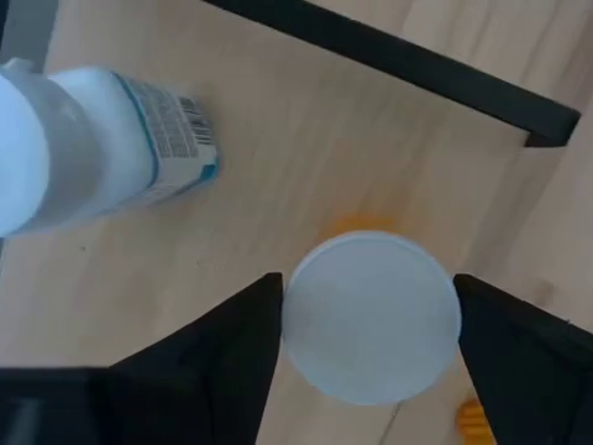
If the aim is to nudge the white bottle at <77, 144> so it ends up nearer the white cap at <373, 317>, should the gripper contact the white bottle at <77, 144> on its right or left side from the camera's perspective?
Left
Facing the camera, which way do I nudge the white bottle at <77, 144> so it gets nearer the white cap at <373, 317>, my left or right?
Left
